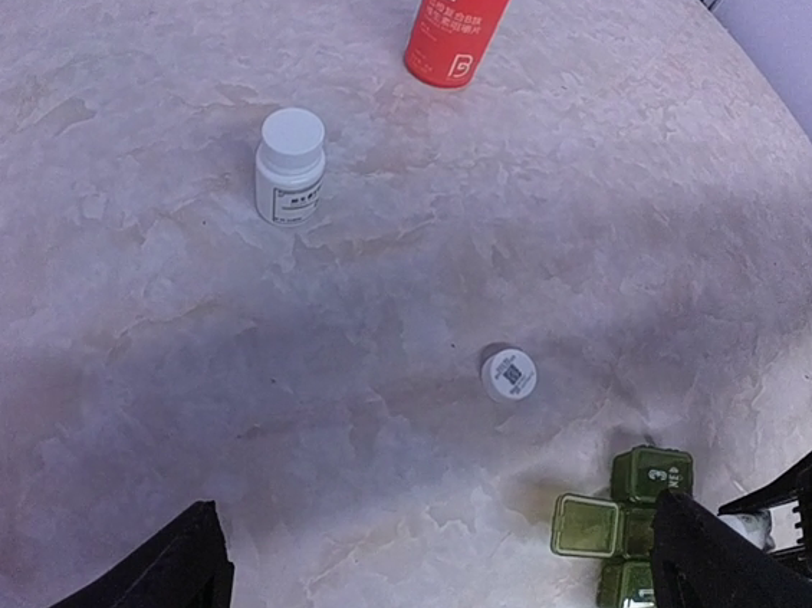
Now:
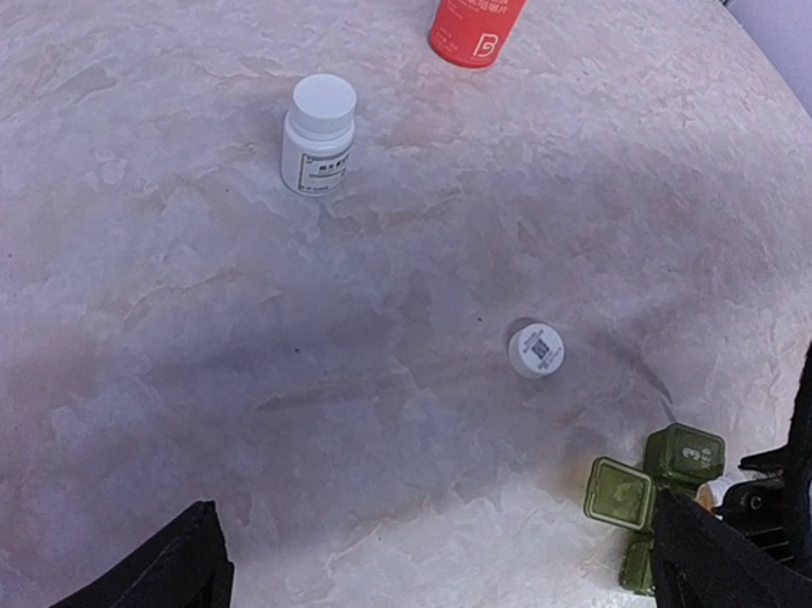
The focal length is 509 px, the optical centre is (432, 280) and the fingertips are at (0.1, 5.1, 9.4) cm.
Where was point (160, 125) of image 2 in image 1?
[138, 158]
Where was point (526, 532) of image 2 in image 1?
[500, 553]
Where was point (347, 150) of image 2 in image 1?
[318, 182]
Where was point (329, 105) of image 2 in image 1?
[297, 141]
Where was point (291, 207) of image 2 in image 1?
[266, 238]
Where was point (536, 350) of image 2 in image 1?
[508, 376]
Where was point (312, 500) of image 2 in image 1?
[290, 525]
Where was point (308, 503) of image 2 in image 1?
[286, 528]
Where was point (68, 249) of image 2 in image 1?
[52, 283]
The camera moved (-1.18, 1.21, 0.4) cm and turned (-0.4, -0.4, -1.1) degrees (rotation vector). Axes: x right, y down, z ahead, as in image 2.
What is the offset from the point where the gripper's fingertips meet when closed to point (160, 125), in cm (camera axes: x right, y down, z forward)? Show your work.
Match in image 1: (138, 158)
Lens distortion: too large to triangulate
Depth by eye: about 24.7 cm
Right of the camera: about -15.2 cm
Down from the camera: about -8.7 cm
From the fingertips = (right, down, depth) - fingertips = (-15.2, -8.7, 24.7) - (0.1, 5.1, 9.4) = (-15.3, -13.8, 15.3) cm
Is that point where the fingertips would close? no
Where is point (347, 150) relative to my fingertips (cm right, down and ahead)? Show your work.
Match in image 1: (318, 182)
Lens distortion: too large to triangulate
Depth by eye: about 23.3 cm
Right of the camera: about -4.0 cm
Down from the camera: about -6.2 cm
From the fingertips = (right, down, depth) - fingertips = (-4.0, -6.2, 23.3) - (0.1, 5.1, 9.4) = (-4.1, -11.3, 13.9) cm
Is that point where the fingertips would close? no
